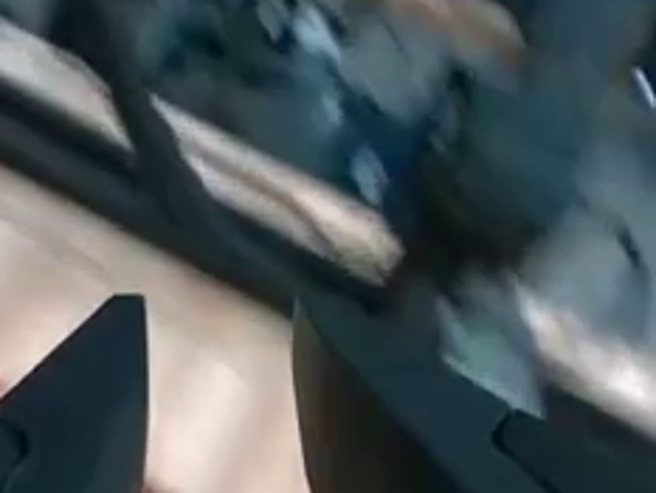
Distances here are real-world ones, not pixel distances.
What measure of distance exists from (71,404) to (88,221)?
0.475 metres

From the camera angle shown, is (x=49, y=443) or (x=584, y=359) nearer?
(x=49, y=443)

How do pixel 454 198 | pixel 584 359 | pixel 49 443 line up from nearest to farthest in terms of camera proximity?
1. pixel 49 443
2. pixel 454 198
3. pixel 584 359

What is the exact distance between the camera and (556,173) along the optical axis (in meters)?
0.477

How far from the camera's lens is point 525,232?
1.604 feet

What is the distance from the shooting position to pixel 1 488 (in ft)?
0.200

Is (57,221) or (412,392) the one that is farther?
(57,221)

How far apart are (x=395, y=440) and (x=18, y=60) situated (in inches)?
23.39

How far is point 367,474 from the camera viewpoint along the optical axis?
8.6 cm

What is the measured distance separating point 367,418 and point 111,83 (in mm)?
433

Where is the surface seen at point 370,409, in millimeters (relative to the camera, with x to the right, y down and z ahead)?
(3, 14, 84)

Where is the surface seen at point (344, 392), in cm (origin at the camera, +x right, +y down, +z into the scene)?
(0.1, 1.4, 9.1)

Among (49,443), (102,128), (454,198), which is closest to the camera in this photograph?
(49,443)

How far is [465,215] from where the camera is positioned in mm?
488

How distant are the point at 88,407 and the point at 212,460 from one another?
14.28 inches

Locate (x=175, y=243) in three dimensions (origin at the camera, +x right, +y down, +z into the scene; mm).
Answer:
(-91, -2, 537)

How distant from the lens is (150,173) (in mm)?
511

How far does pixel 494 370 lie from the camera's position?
1.826 ft

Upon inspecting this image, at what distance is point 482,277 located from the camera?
1.709 ft

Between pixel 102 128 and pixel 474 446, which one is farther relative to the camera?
pixel 102 128

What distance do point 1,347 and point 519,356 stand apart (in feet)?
1.038

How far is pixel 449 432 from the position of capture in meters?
0.076

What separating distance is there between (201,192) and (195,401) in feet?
0.435
